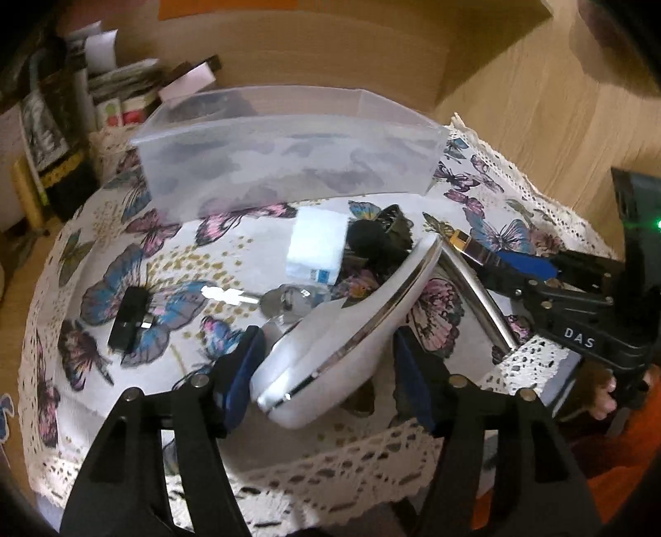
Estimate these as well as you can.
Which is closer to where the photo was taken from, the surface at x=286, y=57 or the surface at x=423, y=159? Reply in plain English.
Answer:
Pretty sure it's the surface at x=423, y=159.
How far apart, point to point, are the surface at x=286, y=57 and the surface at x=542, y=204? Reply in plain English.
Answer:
Approximately 458 mm.
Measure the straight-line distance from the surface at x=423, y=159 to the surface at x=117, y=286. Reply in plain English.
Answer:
~269 mm
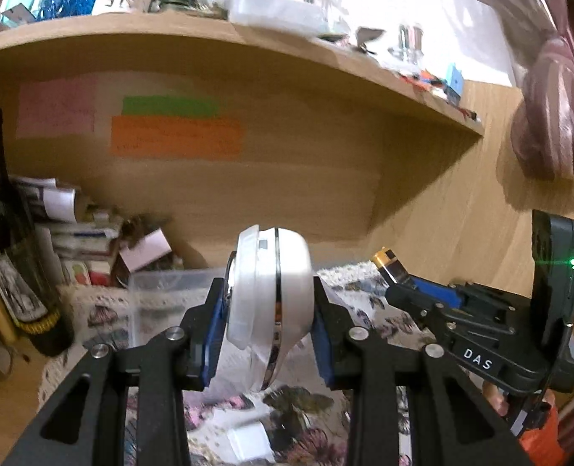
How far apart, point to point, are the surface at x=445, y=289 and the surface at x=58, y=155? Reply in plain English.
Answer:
Approximately 506 mm.
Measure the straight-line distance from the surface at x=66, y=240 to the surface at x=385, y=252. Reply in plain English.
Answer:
~344 mm
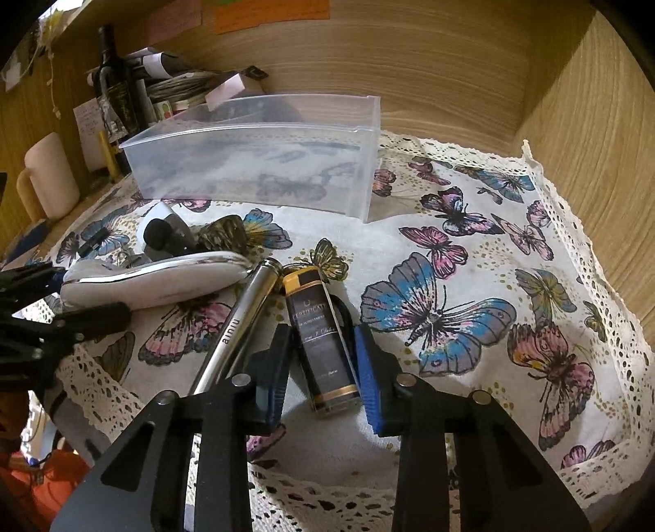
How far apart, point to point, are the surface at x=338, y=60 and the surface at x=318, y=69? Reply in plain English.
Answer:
Approximately 36 mm.
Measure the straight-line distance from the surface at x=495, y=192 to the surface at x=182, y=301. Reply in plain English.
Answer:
~331 mm
